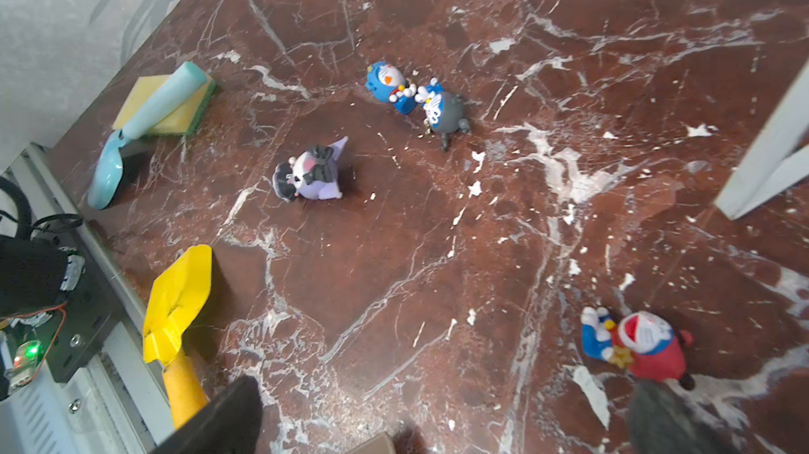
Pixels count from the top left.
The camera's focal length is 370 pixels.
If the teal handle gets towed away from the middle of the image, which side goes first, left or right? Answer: Left
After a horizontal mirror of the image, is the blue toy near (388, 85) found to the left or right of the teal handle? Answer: Left
